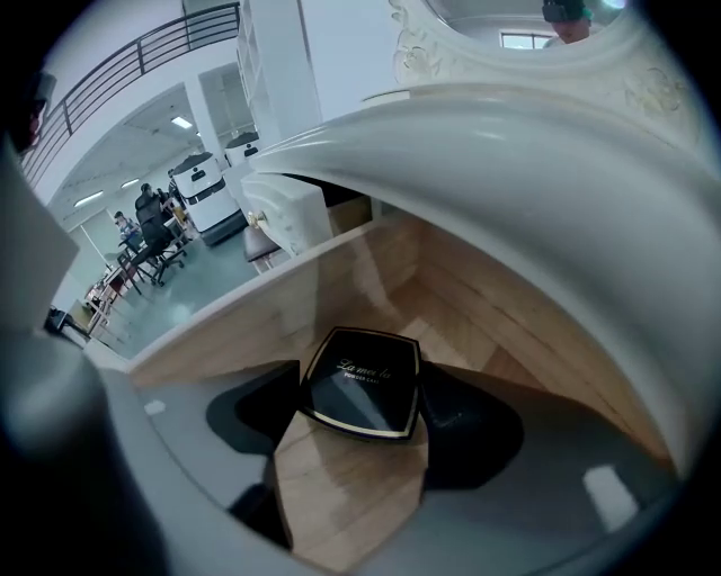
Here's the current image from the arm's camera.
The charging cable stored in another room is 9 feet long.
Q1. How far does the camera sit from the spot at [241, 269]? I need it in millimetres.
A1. around 1342 mm

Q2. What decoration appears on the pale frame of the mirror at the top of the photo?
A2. The mirror frame bears ornate, carved relief decoration.

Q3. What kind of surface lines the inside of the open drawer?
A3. The inside of the open drawer has a light brown wooden surface.

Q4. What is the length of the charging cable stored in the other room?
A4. 9 feet

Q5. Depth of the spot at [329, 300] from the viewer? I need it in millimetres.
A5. around 123 mm

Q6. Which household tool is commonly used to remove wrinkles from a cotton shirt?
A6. A clothes iron

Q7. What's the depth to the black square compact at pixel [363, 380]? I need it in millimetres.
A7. around 91 mm

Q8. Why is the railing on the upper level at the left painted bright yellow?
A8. The railing on the upper level is dark, not bright yellow.

